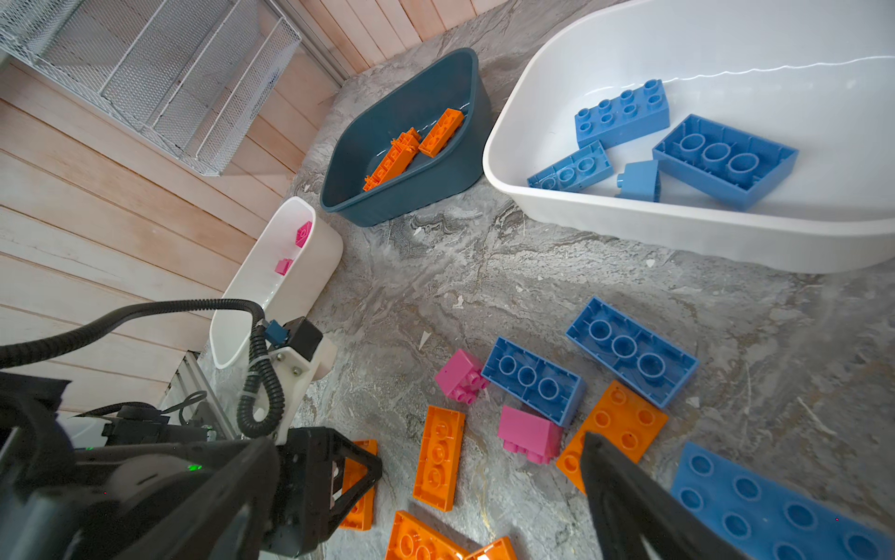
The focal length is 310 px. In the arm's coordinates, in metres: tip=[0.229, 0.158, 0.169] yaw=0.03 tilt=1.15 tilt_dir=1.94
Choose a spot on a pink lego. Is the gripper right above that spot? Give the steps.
Pink lego: at (529, 434)
Spot straight below the gripper: (560, 468)
Offset right in the image ≈ -0.009 m
Offset up in the image ≈ 0.017 m
Image right, in the arm's axes = (cos(yaw), sin(yaw)) = (cos(0.03), sin(0.03)) = (1.000, 0.030)
Image up, in the arm's axes = (-sin(yaw), cos(yaw)) = (-0.030, 1.000)
Move = offset right * image right + offset up * image up = -0.009 * (1.000, 0.030) + 0.017 * (-0.030, 1.000) = (-0.010, 0.017) m
Goal = tip + move = (0.229, 0.158) + (-0.010, 0.017) = (0.219, 0.175) m
Length of the move = sqrt((-0.010)^2 + 0.017^2) = 0.01972 m
Lined up (within 0.02 m)? 0.01972 < 0.02, so yes
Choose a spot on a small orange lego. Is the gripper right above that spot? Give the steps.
Small orange lego: at (443, 432)
Spot straight below the gripper: (560, 468)
Offset right in the image ≈ -0.088 m
Offset up in the image ≈ 0.027 m
Image right, in the arm's axes = (cos(yaw), sin(yaw)) = (cos(0.03), sin(0.03)) = (1.000, 0.030)
Image up, in the arm's axes = (-sin(yaw), cos(yaw)) = (-0.030, 1.000)
Move = offset right * image right + offset up * image up = -0.088 * (1.000, 0.030) + 0.027 * (-0.030, 1.000) = (-0.089, 0.024) m
Goal = tip + move = (0.229, 0.158) + (-0.089, 0.024) = (0.140, 0.182) m
Length of the move = sqrt((-0.089)^2 + 0.024^2) = 0.092 m
Lined up (within 0.02 m)? 0.092 >= 0.02, so no
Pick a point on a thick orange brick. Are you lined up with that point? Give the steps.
Thick orange brick: at (359, 520)
Spot straight below the gripper: (560, 468)
Offset right in the image ≈ -0.177 m
Offset up in the image ≈ -0.030 m
Image right, in the arm's axes = (cos(yaw), sin(yaw)) = (cos(0.03), sin(0.03)) = (1.000, 0.030)
Image up, in the arm's axes = (-sin(yaw), cos(yaw)) = (-0.030, 1.000)
Move = offset right * image right + offset up * image up = -0.177 * (1.000, 0.030) + (-0.030) * (-0.030, 1.000) = (-0.176, -0.035) m
Goal = tip + move = (0.229, 0.158) + (-0.176, -0.035) = (0.053, 0.123) m
Length of the move = sqrt((-0.176)^2 + (-0.035)^2) = 0.179 m
Lined up (within 0.02 m)? 0.179 >= 0.02, so no
